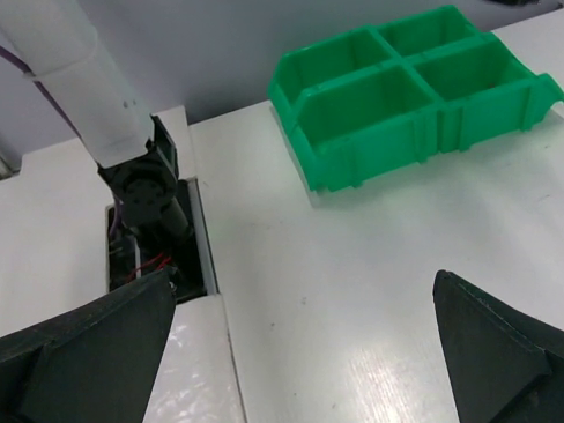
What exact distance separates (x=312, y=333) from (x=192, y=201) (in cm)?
26.3

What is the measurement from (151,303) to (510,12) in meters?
0.88

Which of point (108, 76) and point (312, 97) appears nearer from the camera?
point (108, 76)

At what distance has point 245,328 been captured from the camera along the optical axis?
462 mm

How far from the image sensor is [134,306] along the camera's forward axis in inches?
4.80

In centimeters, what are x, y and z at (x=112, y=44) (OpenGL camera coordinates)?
(-24.4, 24.2, -68.2)

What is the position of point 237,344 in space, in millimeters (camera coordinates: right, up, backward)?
(-44, -132, -451)

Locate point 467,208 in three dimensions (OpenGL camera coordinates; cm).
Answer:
(21.2, 0.3, -50.2)

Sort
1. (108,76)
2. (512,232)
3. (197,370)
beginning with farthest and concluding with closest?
1. (512,232)
2. (197,370)
3. (108,76)

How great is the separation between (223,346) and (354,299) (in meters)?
0.14

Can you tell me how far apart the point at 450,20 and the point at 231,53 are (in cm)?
34.6

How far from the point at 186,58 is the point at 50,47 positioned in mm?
370

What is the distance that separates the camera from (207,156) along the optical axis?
2.219 ft

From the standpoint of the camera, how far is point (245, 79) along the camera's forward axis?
764 mm

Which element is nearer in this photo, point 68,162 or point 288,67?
point 288,67

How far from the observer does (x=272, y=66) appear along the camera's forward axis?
76.0cm

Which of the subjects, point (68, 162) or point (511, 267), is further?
point (68, 162)

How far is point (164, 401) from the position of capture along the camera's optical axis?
1.383 ft

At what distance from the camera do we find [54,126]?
29.66 inches

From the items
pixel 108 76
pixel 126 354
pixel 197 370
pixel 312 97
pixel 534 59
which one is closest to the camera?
pixel 126 354

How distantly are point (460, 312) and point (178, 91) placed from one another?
70.6 centimetres

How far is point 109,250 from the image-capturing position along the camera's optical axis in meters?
0.58

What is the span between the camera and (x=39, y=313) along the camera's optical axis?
0.54 meters
